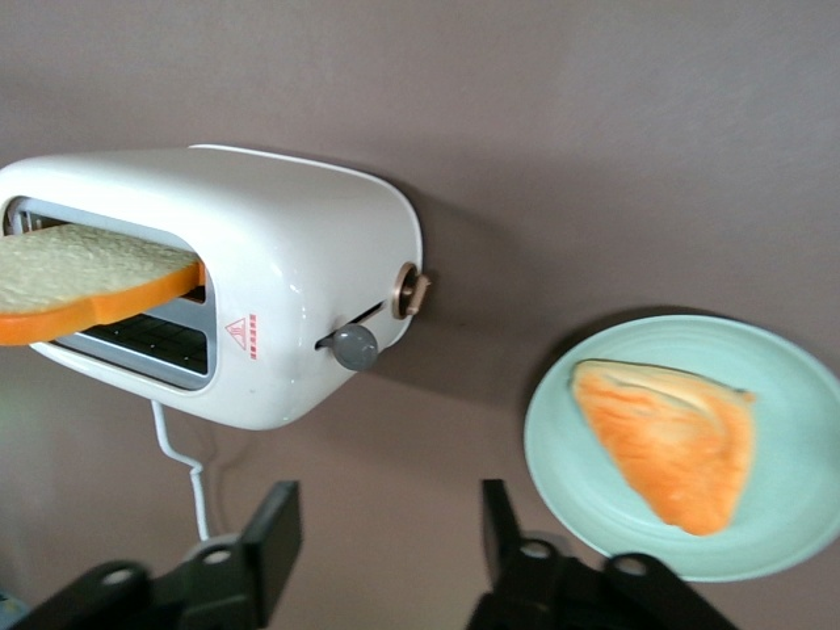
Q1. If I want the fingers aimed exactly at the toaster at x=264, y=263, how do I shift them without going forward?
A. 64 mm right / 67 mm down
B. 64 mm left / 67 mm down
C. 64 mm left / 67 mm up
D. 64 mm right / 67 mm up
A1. C. 64 mm left / 67 mm up

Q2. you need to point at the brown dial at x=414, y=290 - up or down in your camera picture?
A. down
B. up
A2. B. up

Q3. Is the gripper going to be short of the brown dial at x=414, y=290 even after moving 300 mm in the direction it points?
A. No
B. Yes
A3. A. No

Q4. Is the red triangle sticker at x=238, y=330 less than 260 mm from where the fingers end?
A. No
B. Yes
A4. B. Yes

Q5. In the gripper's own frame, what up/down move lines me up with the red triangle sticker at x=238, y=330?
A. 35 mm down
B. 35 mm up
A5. B. 35 mm up

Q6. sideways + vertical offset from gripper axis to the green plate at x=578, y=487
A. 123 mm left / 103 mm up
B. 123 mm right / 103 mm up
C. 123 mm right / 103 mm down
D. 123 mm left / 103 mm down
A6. C. 123 mm right / 103 mm down

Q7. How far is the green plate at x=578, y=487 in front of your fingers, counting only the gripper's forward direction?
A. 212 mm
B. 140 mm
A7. A. 212 mm

